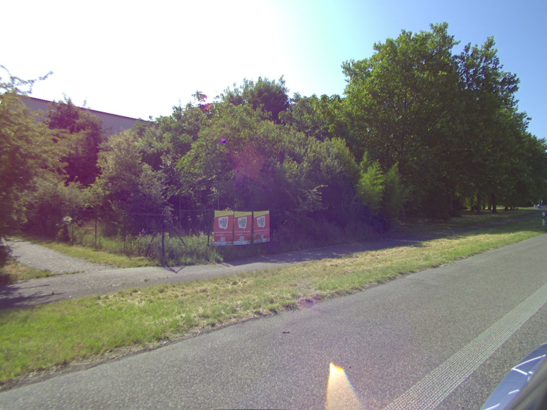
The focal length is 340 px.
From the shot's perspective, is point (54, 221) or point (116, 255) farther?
point (54, 221)

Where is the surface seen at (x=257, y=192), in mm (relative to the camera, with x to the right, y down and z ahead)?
(-809, -620, 17217)

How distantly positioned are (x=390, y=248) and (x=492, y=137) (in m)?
21.1

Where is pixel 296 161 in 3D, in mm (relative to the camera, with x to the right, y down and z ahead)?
(1251, -2261, 18507)

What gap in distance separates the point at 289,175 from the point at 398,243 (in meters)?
6.08

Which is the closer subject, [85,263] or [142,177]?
[85,263]

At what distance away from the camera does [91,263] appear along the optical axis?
403 inches

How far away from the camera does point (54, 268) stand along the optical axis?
369 inches

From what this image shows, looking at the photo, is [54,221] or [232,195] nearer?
[232,195]

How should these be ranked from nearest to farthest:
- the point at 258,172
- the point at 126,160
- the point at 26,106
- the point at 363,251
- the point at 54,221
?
1. the point at 26,106
2. the point at 363,251
3. the point at 258,172
4. the point at 54,221
5. the point at 126,160

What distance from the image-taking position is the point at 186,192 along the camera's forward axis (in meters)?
17.3

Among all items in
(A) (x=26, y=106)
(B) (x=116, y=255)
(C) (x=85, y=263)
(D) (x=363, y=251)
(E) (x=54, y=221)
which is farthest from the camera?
(E) (x=54, y=221)

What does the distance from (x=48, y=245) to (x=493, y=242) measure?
17.7 metres

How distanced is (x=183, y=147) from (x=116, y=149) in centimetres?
488

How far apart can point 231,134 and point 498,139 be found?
20.3 metres

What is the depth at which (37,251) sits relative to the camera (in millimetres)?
12538

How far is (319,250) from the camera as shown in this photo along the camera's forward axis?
13.9 m

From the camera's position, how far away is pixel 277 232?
14.2 metres

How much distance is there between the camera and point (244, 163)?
17.0m

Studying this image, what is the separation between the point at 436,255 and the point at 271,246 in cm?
571

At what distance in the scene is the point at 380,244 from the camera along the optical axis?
53.6ft

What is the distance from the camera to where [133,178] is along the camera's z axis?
1708 centimetres

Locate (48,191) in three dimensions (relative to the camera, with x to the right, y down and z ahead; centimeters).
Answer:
(-1171, -67, 1687)
